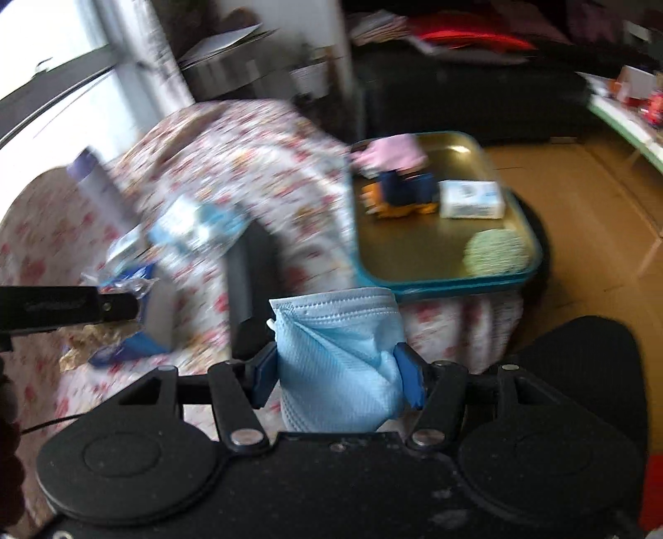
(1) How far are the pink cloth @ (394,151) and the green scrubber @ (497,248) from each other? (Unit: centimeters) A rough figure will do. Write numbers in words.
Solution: twenty-one centimetres
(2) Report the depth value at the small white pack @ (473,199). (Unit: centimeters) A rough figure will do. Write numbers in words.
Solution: thirty-four centimetres
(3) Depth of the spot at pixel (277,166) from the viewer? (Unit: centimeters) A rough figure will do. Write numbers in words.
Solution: forty-eight centimetres
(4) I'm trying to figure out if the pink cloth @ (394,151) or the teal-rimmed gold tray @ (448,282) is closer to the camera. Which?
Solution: the teal-rimmed gold tray
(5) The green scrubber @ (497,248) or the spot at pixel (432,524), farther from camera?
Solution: the green scrubber @ (497,248)
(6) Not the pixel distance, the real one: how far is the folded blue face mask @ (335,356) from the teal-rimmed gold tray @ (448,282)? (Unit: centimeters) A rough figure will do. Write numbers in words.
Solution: eighteen centimetres
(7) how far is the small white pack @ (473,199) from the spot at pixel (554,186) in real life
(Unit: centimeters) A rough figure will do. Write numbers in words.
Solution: eighty-two centimetres
